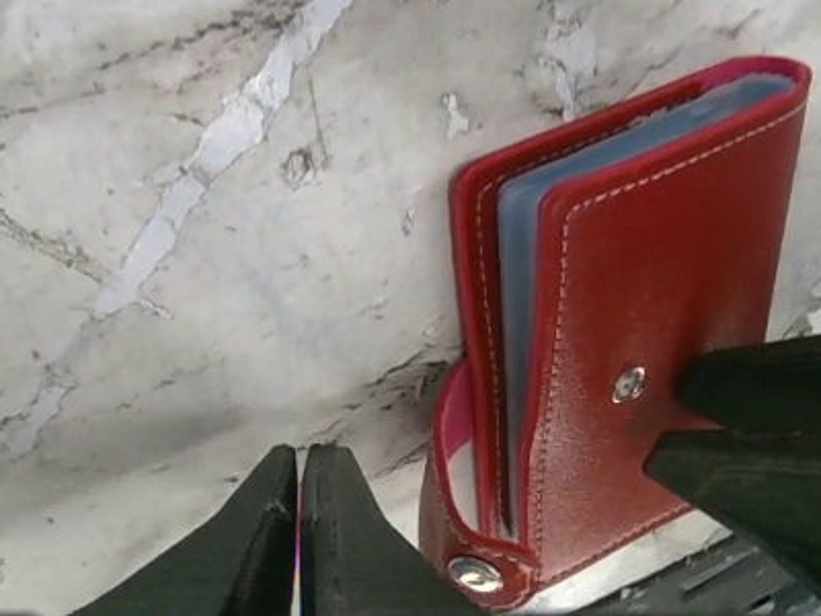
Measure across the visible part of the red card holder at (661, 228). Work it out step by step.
True size ≈ 10.6 cm
Edges: (554, 581), (637, 98)
Size in pixels = √((637 − 554)² + (581 − 98)²) = 490 px
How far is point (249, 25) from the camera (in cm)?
12.8
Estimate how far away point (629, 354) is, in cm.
17.3
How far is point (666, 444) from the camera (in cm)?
17.9
